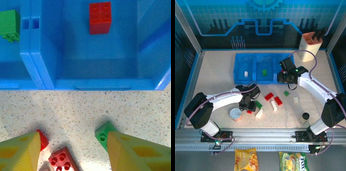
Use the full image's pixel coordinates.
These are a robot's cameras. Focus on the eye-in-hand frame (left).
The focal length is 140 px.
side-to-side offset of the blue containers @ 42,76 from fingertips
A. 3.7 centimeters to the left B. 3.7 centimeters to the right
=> A. 3.7 centimeters to the left
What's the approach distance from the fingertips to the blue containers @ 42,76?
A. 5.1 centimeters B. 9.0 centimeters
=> B. 9.0 centimeters
